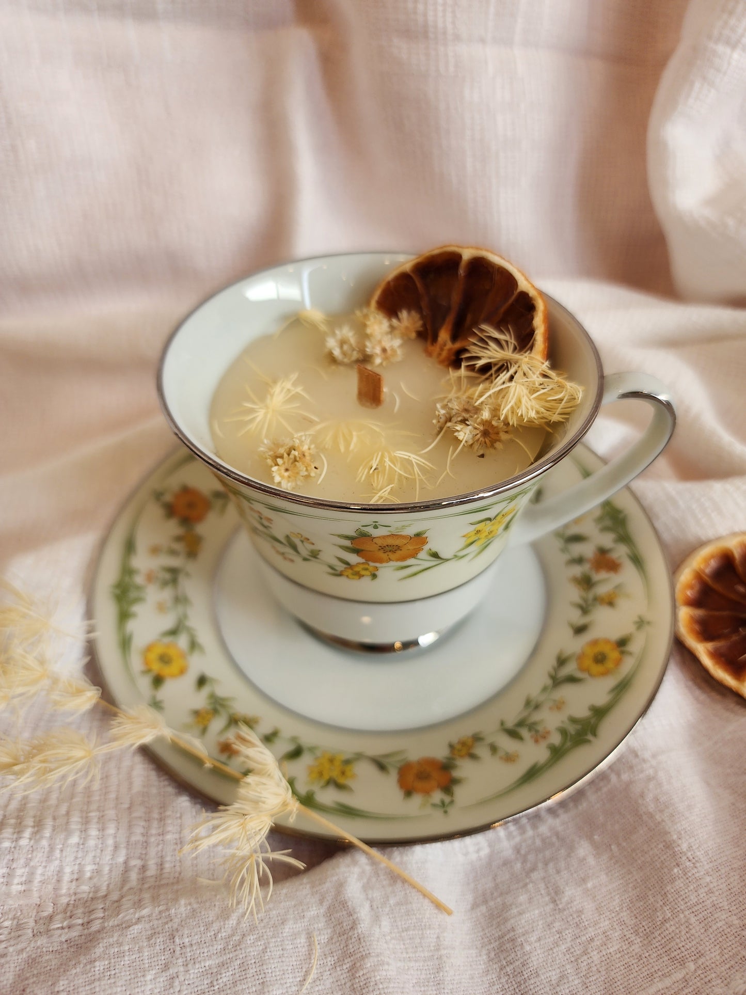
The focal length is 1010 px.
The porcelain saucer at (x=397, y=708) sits 22.8 centimeters from the camera.
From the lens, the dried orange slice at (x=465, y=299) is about 23.2 centimeters away.
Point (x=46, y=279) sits 31.9 centimeters from the camera.
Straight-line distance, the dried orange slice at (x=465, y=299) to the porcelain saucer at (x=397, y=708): 9.4 centimeters.
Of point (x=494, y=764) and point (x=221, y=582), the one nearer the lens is point (x=494, y=764).
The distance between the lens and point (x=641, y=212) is 32.0 centimeters.
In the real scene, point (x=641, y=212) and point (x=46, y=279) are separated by 19.0 centimeters, point to point.
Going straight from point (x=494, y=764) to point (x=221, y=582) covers 8.7 centimeters.
